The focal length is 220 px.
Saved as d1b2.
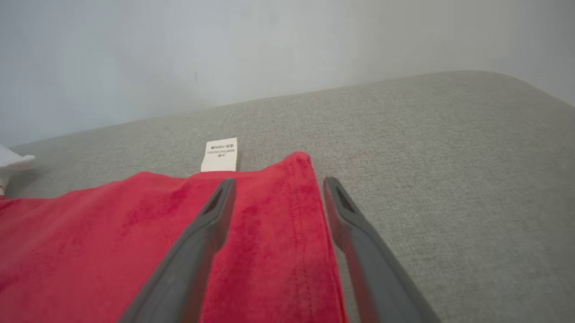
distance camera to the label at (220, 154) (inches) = 7.1
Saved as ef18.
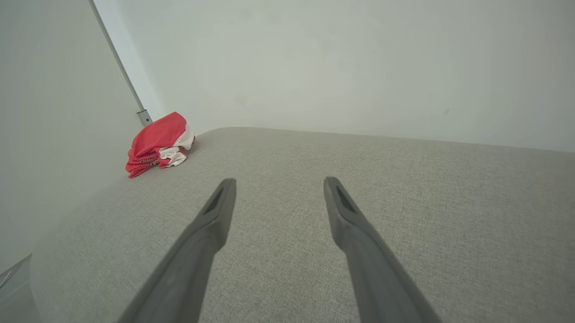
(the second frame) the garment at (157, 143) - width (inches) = 6.0
